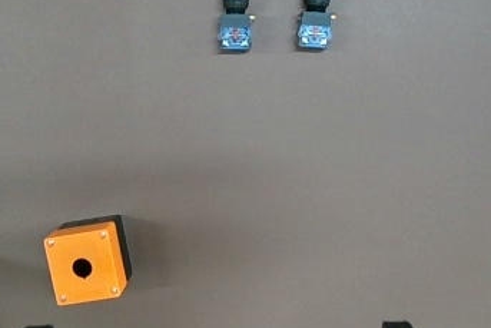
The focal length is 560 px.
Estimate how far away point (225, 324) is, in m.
0.668
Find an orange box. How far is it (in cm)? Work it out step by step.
Pixel: (88, 249)
Edge pixels: (50, 267), (127, 253)
Apparent span = √((127 − 50)² + (267 − 253)²) = 78 px
True span ≈ 8.4 cm
Depth = focal length × true span / apparent span = 560 × 8.4 / 78 = 60.3 cm
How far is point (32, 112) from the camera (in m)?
0.639
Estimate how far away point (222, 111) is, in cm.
63.9
